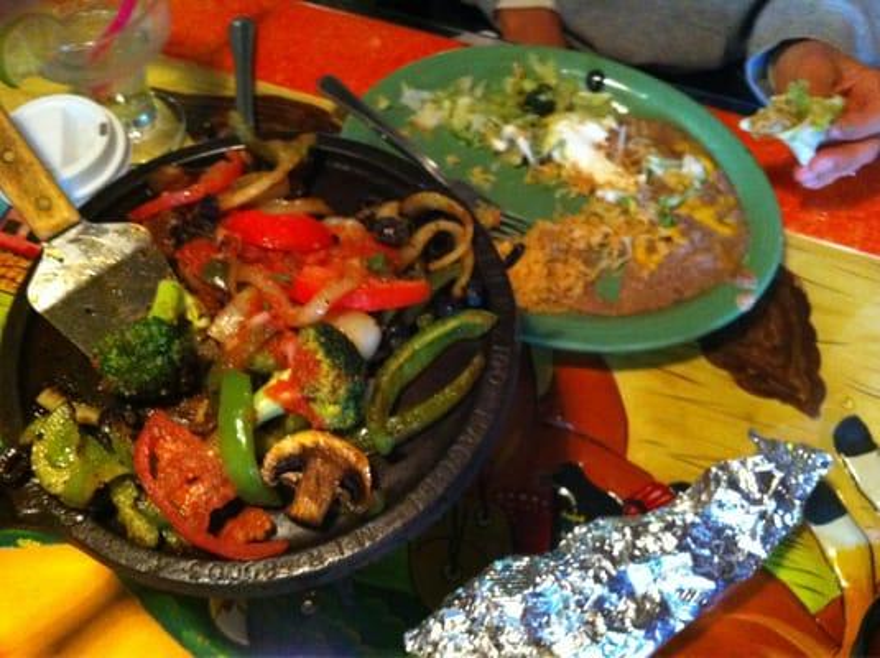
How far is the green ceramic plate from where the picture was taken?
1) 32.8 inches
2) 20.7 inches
1
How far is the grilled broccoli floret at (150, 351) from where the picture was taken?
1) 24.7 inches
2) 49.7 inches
1
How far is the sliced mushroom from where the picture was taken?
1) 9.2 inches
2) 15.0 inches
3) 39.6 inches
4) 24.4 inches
4
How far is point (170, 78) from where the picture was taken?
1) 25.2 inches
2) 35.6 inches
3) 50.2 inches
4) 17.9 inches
2
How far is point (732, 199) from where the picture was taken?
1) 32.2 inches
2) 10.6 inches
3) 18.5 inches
1
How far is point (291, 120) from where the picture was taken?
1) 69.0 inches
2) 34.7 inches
2
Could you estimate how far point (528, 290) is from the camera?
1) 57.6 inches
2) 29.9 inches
2
